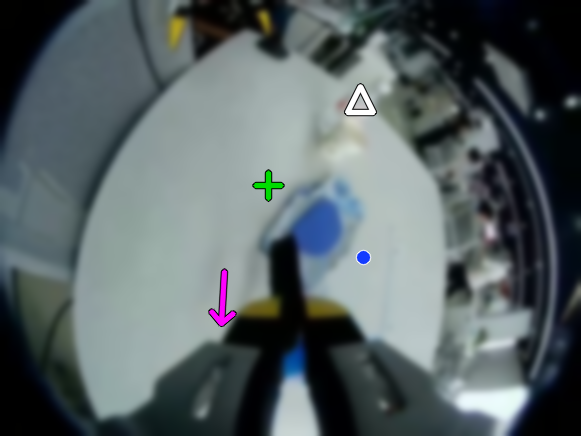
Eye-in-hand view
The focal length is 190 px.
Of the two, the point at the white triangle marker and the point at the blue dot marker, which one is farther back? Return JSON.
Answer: {"estimate": "point at the blue dot marker"}
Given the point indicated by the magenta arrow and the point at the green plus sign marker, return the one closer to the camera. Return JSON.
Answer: {"estimate": "point indicated by the magenta arrow"}
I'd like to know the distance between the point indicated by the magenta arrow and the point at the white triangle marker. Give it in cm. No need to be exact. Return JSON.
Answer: {"estimate_cm": 42}
